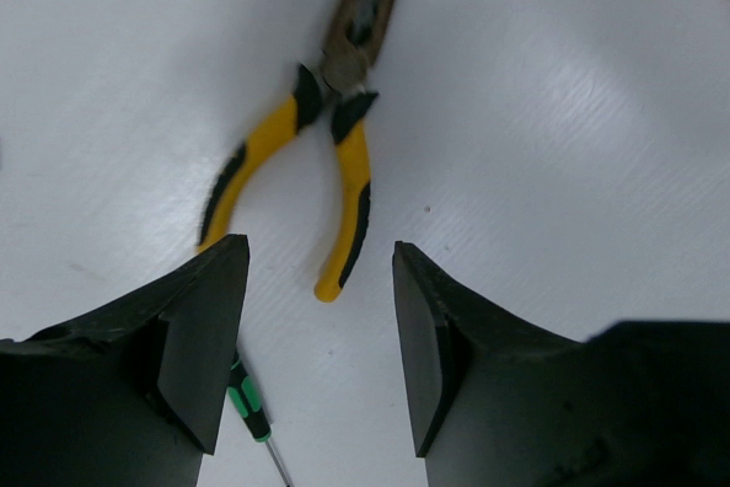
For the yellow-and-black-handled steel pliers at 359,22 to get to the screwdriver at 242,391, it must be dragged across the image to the left.
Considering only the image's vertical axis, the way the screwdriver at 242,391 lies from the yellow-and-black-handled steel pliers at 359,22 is down.
